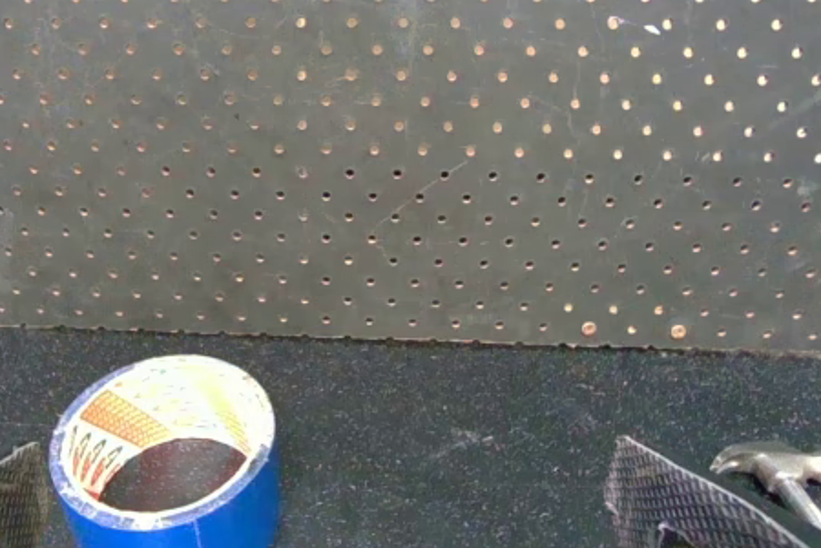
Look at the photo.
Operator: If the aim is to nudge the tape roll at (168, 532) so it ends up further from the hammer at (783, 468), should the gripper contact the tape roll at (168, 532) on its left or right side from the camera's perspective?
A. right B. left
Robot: A
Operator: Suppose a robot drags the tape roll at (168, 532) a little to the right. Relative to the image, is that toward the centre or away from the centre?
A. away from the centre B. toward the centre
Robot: B
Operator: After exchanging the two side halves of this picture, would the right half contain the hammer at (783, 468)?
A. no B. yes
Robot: A
